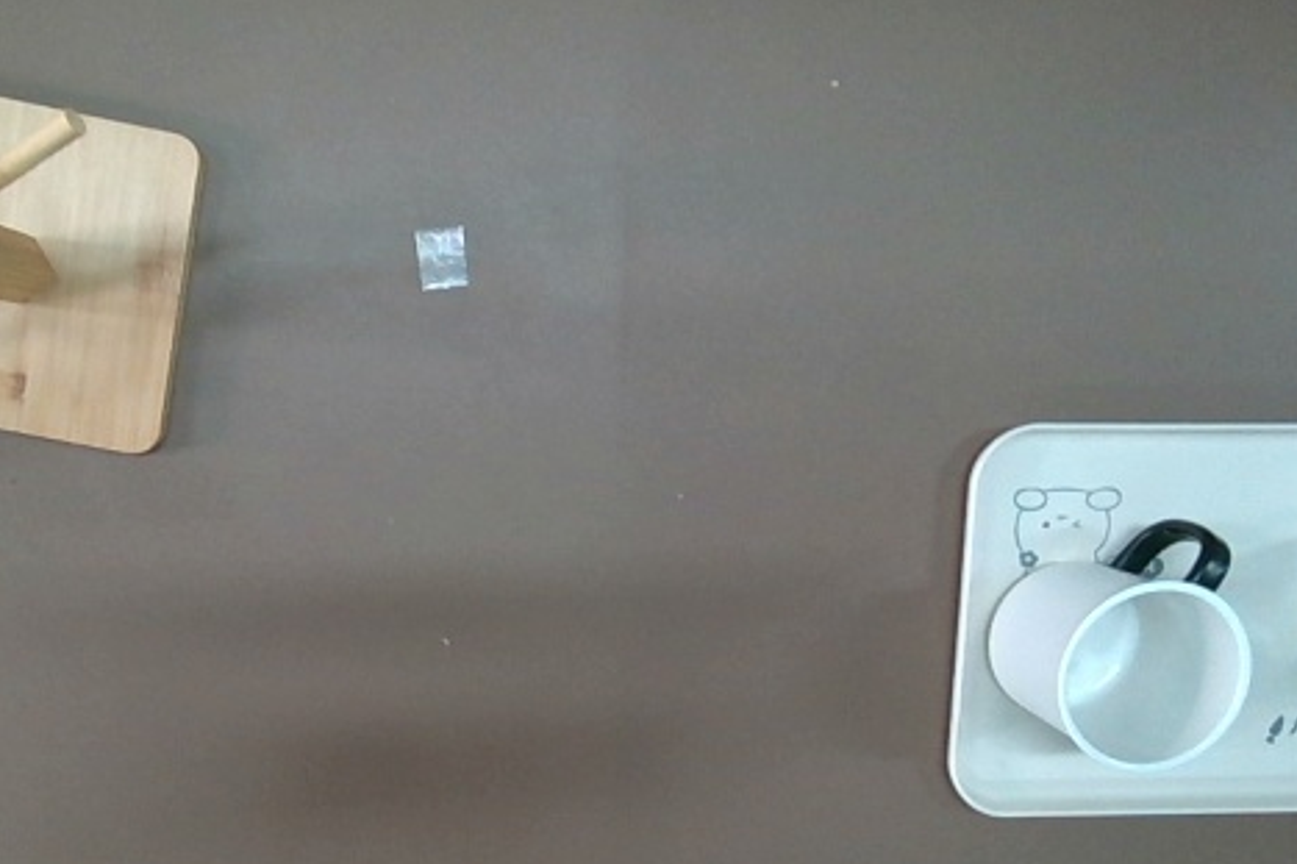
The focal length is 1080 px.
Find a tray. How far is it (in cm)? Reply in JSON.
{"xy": [1059, 490], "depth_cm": 57.8}
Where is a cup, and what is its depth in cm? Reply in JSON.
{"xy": [1134, 665], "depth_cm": 59.3}
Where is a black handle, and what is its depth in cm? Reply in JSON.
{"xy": [1209, 573], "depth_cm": 55.7}
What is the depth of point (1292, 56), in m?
0.543
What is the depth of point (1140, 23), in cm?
53.8
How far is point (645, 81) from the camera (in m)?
0.536
